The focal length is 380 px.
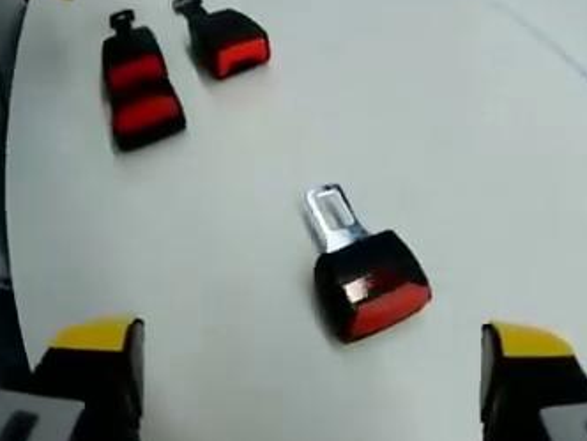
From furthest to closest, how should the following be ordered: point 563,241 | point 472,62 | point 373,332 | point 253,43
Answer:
point 472,62 > point 253,43 > point 563,241 > point 373,332

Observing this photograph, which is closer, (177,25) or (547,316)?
(547,316)

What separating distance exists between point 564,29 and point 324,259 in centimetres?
49.3

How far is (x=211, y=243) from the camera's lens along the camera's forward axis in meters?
0.21

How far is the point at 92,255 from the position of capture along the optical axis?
0.20 meters

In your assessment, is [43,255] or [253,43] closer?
[43,255]

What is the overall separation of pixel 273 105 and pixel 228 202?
8.8 centimetres

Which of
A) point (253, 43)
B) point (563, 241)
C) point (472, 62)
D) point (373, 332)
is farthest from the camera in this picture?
point (472, 62)

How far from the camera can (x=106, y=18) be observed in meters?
0.33

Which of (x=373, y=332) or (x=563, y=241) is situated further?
(x=563, y=241)

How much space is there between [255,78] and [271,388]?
0.734 ft

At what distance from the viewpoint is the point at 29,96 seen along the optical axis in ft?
0.88

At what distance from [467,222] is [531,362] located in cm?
16.9

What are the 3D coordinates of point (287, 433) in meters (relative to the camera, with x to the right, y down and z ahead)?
(-0.003, 0.107, 0.166)

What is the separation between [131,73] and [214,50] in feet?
0.22

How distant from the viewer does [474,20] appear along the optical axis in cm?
34.9

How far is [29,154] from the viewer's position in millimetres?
238

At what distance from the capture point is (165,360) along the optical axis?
7.08 inches

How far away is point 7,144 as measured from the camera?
9.49 inches

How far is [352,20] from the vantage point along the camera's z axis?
329 millimetres

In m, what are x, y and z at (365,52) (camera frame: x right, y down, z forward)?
(0.064, -0.148, 0.304)

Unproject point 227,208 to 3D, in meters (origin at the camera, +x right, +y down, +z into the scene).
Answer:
(-0.040, -0.007, 0.225)

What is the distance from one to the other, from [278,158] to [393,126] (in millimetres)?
89
